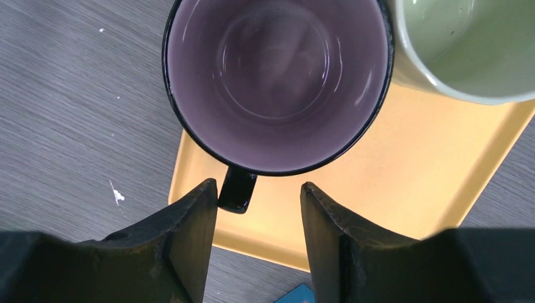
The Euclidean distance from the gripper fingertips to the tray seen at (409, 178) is 133 millimeters.
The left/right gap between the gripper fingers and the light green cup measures 122 millimeters to the right.
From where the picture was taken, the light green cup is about 160 millimeters away.
